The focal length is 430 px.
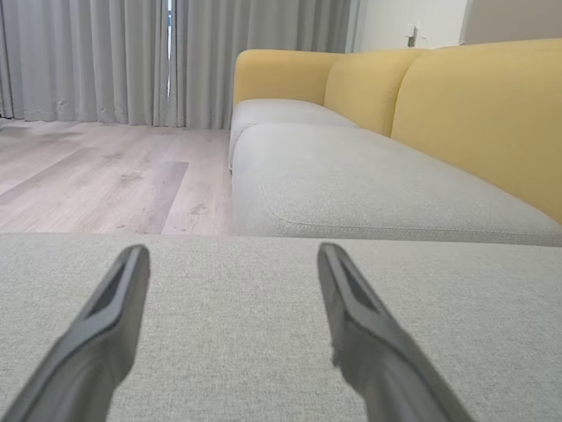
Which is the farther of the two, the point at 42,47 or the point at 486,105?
the point at 42,47

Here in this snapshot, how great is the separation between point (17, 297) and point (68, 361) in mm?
323

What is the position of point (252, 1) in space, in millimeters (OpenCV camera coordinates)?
(-233, -1705, 3474)

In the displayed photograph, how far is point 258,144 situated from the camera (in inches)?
50.09

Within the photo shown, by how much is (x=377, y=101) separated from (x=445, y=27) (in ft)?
1.671

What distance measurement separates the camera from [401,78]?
68.55 inches

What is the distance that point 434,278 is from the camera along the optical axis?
42.2 centimetres

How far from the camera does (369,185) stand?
0.815 m

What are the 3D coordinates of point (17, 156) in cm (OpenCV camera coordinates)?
(-147.9, -31.0, 223.2)

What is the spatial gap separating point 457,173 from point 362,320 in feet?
3.408

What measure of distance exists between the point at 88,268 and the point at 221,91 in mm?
3470

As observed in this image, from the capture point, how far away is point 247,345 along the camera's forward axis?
295 mm

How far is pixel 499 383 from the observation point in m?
0.287

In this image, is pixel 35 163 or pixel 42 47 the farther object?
pixel 42 47

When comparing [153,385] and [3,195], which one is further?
[3,195]

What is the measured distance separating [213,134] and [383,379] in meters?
3.529

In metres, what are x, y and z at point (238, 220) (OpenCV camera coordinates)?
(-0.098, 0.021, 0.980)

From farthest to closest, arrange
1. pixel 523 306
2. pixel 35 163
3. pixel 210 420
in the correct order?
pixel 35 163, pixel 523 306, pixel 210 420

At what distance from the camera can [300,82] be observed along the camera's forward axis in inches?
111.31

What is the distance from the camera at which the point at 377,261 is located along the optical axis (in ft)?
1.488

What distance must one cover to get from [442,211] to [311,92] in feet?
7.314

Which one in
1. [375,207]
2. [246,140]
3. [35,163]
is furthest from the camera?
[35,163]

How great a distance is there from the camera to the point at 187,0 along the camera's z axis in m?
3.404
